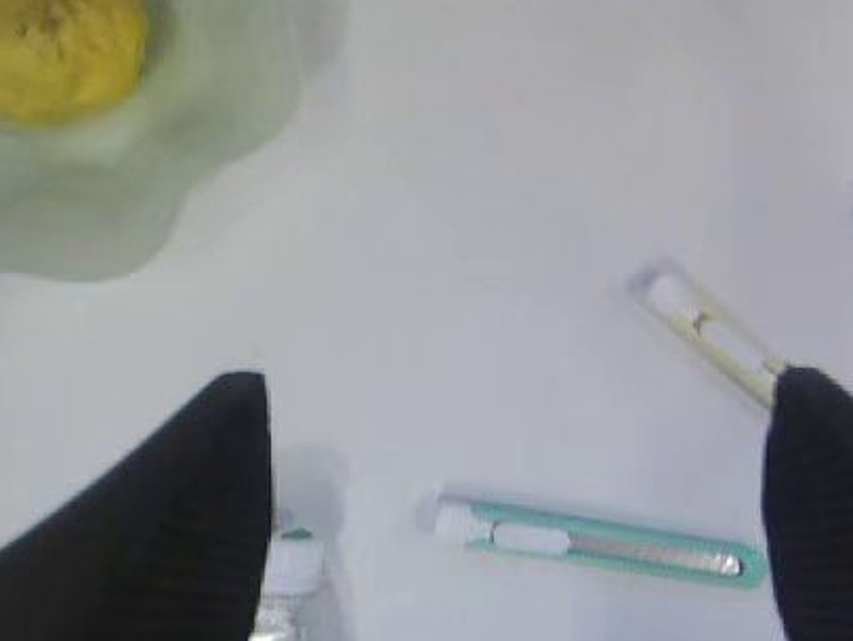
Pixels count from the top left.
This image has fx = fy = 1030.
If this photo were rotated 180 degrees, would the pear @ <45, 26> end up left of centre?
No.

In the camera image, which side of the pear @ <45, 26>, right or left, is the one farther from the gripper?
Left.

